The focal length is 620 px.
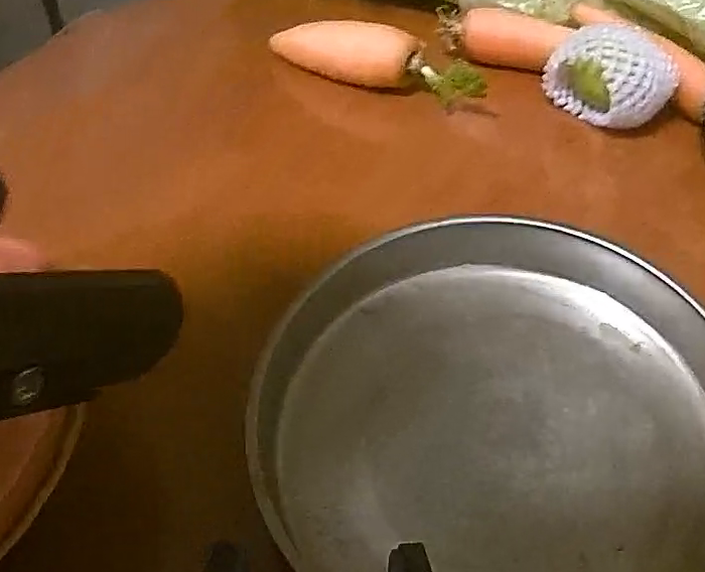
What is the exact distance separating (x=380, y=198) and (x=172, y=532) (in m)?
0.146

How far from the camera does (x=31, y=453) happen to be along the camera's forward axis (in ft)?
0.378

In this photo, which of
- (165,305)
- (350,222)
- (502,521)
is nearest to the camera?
(165,305)

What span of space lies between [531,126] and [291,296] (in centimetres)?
15.5

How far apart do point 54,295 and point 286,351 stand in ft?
0.293

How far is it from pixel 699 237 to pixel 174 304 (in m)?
0.219

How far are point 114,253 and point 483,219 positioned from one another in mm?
132

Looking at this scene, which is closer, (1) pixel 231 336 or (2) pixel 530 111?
(1) pixel 231 336

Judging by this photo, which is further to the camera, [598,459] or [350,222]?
[350,222]

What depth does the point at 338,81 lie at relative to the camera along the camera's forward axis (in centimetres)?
31.2

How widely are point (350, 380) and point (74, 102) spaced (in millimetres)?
249

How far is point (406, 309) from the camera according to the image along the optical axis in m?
0.187

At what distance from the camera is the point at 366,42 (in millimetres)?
286

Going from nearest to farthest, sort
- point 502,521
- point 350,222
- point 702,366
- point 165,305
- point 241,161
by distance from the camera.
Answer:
point 165,305
point 502,521
point 702,366
point 350,222
point 241,161

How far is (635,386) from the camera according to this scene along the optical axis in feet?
0.555

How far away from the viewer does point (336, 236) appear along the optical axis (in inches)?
8.80

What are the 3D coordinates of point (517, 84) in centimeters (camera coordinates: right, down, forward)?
(8.7, -11.1, 31.4)

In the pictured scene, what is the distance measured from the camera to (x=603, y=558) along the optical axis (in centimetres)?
13.4

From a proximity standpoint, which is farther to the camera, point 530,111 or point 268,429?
point 530,111

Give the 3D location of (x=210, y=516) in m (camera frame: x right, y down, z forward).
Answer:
(-0.036, 0.058, 0.147)

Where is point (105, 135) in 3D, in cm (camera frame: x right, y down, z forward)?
(-11.9, -7.8, 28.4)

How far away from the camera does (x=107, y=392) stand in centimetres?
17.5

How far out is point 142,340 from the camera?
0.306 feet
